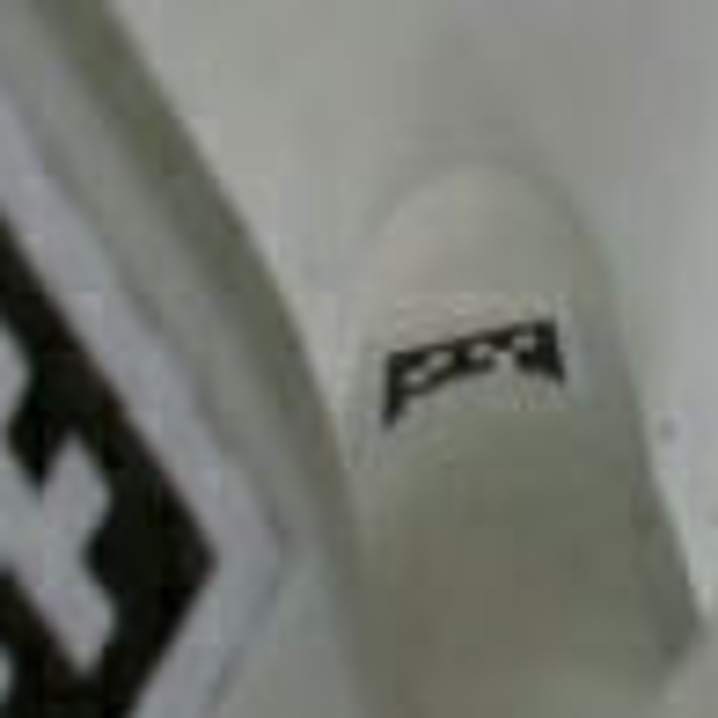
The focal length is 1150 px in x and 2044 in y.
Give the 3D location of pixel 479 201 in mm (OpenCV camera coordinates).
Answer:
(17, -12, 158)

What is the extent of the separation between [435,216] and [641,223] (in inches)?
1.21

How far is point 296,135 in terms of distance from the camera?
16.4 cm

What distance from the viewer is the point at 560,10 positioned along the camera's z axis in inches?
6.32

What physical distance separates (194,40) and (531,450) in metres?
0.077

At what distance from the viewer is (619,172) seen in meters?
0.164

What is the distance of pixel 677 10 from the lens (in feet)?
0.525

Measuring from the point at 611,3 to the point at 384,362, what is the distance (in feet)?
0.156

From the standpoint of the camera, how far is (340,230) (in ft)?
0.545

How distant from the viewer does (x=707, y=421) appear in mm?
169

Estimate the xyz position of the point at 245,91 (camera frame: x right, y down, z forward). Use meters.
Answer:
(-0.015, -0.021, 0.164)

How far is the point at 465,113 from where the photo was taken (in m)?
0.163

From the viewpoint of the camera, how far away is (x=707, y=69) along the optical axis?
0.528 feet

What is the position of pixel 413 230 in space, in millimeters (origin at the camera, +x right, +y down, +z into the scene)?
(8, -10, 160)

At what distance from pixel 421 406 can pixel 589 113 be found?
2.26 inches

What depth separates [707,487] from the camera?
0.171 meters
